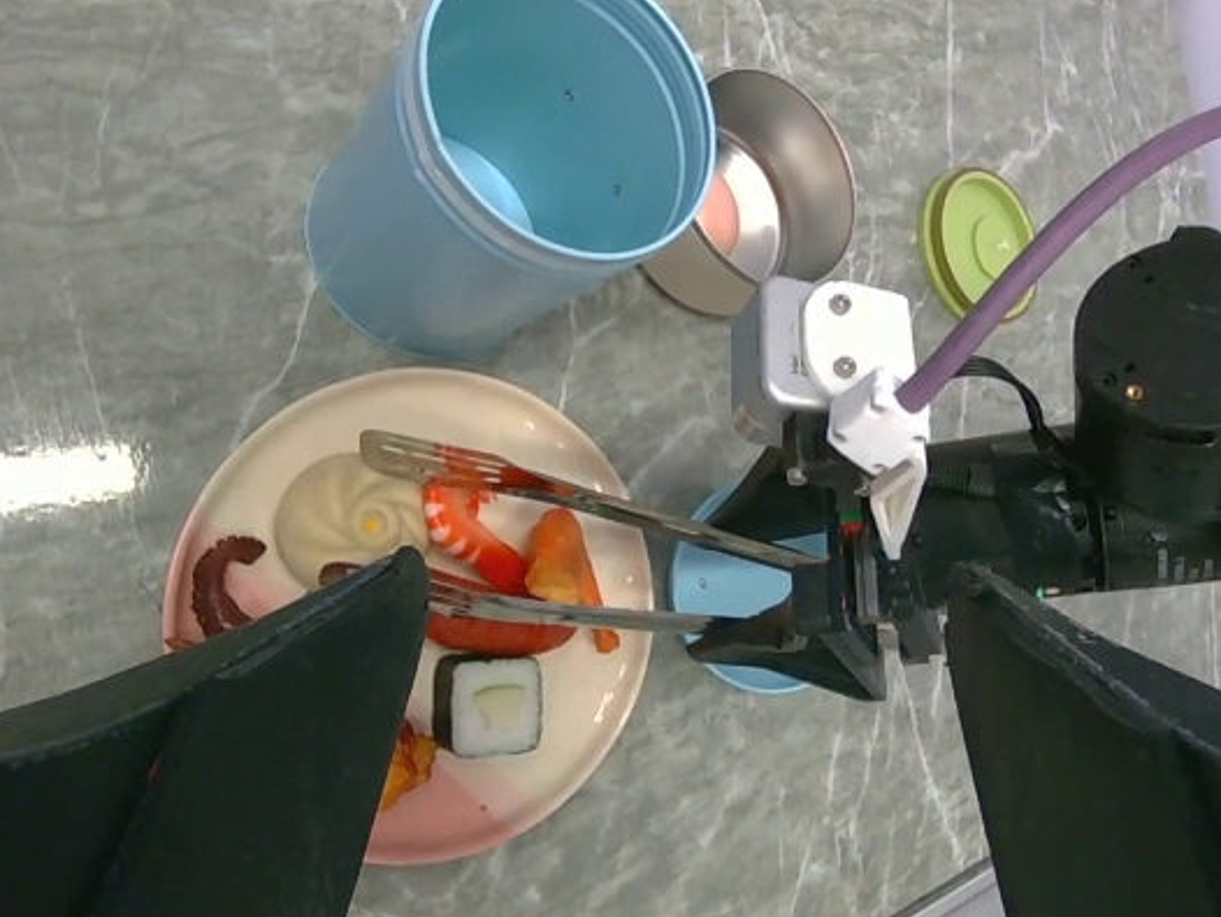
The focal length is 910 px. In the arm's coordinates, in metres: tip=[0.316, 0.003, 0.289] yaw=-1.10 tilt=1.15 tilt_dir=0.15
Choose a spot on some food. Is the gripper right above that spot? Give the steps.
Food: pixel (486, 699)
Where the gripper would land: (321, 604)
Gap right in the image ≈ 0.061 m
Gap up in the image ≈ -0.038 m
Image right, in the arm's axes = (cos(yaw), sin(yaw)) = (cos(-1.10), sin(-1.10)) = (0.454, -0.891)
Image up, in the arm's axes = (-sin(yaw), cos(yaw)) = (0.891, 0.454)
Move = gap right * image right + gap up * image up = 0.061 * (0.454, -0.891) + (-0.038) * (0.891, 0.454) = (-0.006, -0.072) m
Goal = tip + move = (0.316, 0.003) + (-0.006, -0.072) = (0.310, -0.069) m
Length of the move = sqrt((-0.006)^2 + (-0.072)^2) = 0.072 m
Lined up (within 0.02 m)? 0.072 >= 0.02, so no
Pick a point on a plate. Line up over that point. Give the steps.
Plate: pixel (477, 804)
Where the gripper would land: (321, 604)
Gap right in the image ≈ 0.069 m
Gap up in the image ≈ -0.085 m
Image right, in the arm's axes = (cos(yaw), sin(yaw)) = (cos(-1.10), sin(-1.10)) = (0.454, -0.891)
Image up, in the arm's axes = (-sin(yaw), cos(yaw)) = (0.891, 0.454)
Move = gap right * image right + gap up * image up = 0.069 * (0.454, -0.891) + (-0.085) * (0.891, 0.454) = (-0.044, -0.100) m
Goal = tip + move = (0.316, 0.003) + (-0.044, -0.100) = (0.272, -0.097) m
Length of the move = sqrt((-0.044)^2 + (-0.100)^2) = 0.109 m
Lined up to begin with (within 0.02 m)? 0.109 >= 0.02, so no
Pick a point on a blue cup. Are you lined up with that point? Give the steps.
Blue cup: pixel (532, 147)
Where the gripper would land: (321, 604)
Gap right in the image ≈ 0.061 m
Gap up in the image ≈ 0.201 m
Image right, in the arm's axes = (cos(yaw), sin(yaw)) = (cos(-1.10), sin(-1.10)) = (0.454, -0.891)
Image up, in the arm's axes = (-sin(yaw), cos(yaw)) = (0.891, 0.454)
Move = gap right * image right + gap up * image up = 0.061 * (0.454, -0.891) + 0.201 * (0.891, 0.454) = (0.207, 0.037) m
Goal = tip + move = (0.316, 0.003) + (0.207, 0.037) = (0.523, 0.040) m
Length of the move = sqrt(0.207^2 + 0.037^2) = 0.210 m
Lined up (within 0.02 m)? 0.210 >= 0.02, so no
